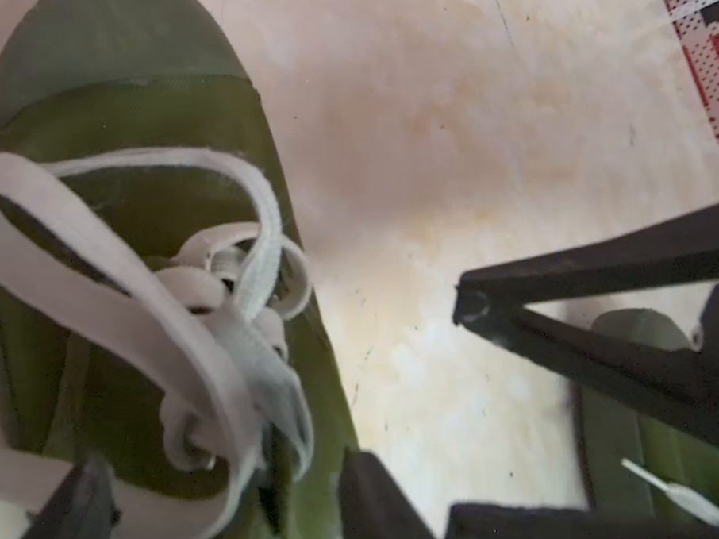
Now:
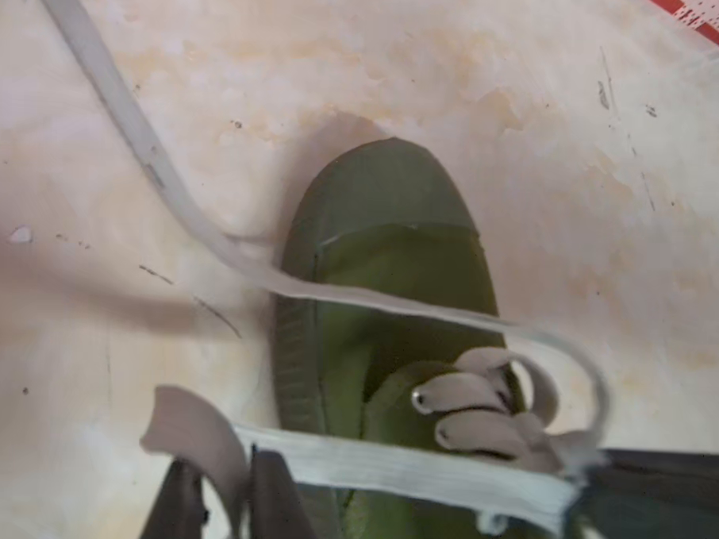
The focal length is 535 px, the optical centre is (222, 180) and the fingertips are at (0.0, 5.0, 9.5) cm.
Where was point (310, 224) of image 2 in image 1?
out of view
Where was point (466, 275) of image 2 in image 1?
[233, 134]
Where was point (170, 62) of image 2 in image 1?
out of view
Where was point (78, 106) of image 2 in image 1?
out of view
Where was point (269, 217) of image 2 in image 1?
out of view
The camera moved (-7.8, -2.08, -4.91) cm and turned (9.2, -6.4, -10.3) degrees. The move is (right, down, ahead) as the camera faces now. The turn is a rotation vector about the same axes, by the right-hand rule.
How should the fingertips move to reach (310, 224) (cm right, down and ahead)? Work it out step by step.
In image 1: out of view, so can't triangulate
Depth by eye ≈ 20.2 cm
Right of the camera ≈ 3.3 cm
Down from the camera ≈ 1.5 cm
From the fingertips = (right, down, depth) - fingertips = (3.3, 1.5, 20.2) - (0.0, 5.0, 9.5) = (3.3, -3.5, 10.7) cm
Would the fingertips close on that exact spot? no
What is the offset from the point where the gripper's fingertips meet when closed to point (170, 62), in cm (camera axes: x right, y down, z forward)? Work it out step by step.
In image 1: out of view, so can't triangulate
Depth by eye ≈ 22.2 cm
Right of the camera ≈ -2.2 cm
Down from the camera ≈ -4.6 cm
From the fingertips = (right, down, depth) - fingertips = (-2.2, -4.6, 22.2) - (0.0, 5.0, 9.5) = (-2.2, -9.6, 12.7) cm
Would the fingertips close on that exact spot? no
